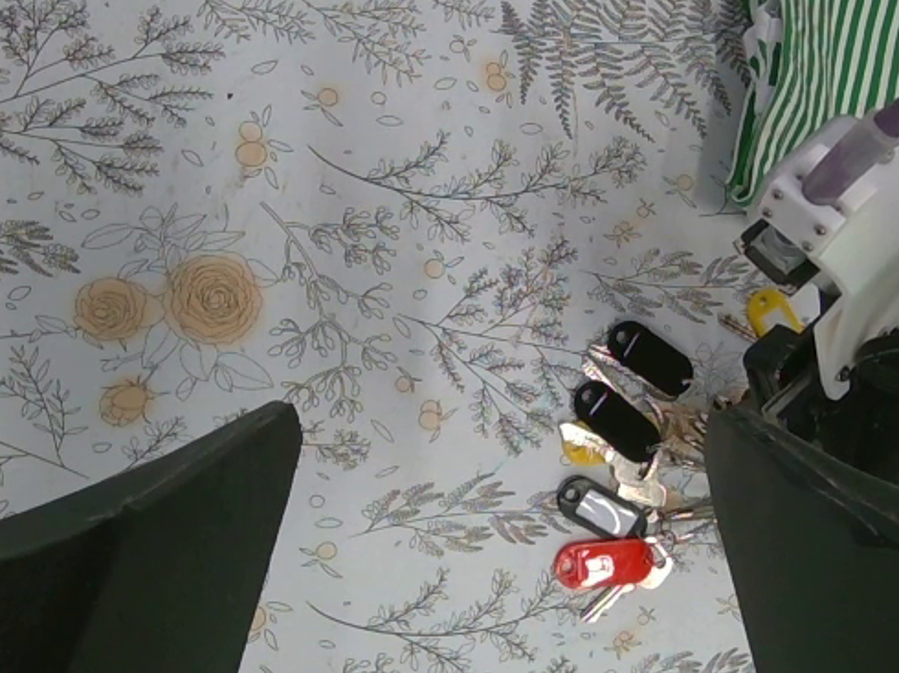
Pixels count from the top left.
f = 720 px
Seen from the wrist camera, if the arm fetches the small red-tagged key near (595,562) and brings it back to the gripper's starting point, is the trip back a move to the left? yes
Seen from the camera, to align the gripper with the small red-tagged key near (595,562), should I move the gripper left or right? right
